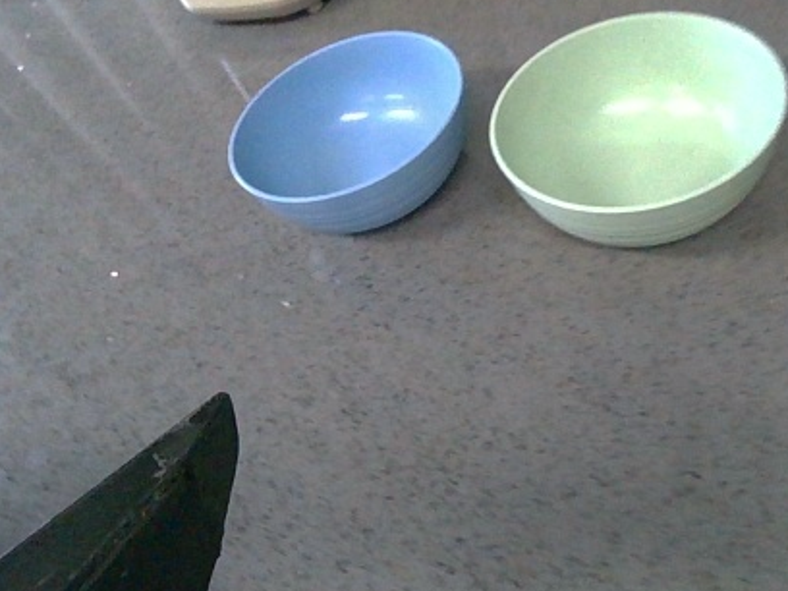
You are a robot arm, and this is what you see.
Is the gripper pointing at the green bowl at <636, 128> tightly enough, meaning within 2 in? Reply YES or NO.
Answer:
NO
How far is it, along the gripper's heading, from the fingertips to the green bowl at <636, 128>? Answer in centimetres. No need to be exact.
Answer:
29
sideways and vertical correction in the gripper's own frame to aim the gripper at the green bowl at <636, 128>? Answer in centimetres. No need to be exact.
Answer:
right 7; down 8
